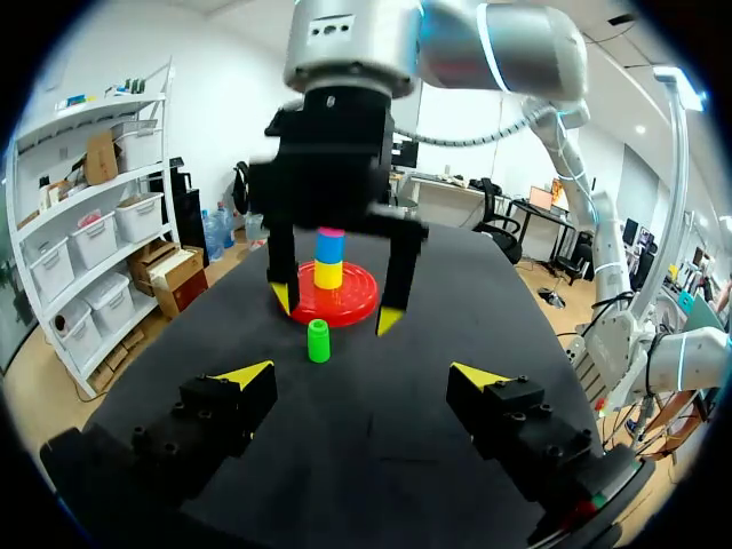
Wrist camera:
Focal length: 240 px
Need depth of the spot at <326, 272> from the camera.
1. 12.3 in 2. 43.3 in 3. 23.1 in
1.
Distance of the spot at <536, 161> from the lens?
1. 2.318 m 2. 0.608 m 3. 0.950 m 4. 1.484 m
1.
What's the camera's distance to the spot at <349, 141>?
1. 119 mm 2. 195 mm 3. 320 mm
1.
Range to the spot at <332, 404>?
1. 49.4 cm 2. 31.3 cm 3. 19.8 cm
3.
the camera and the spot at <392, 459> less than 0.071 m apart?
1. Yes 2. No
2.
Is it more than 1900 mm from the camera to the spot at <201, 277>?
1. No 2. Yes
1.
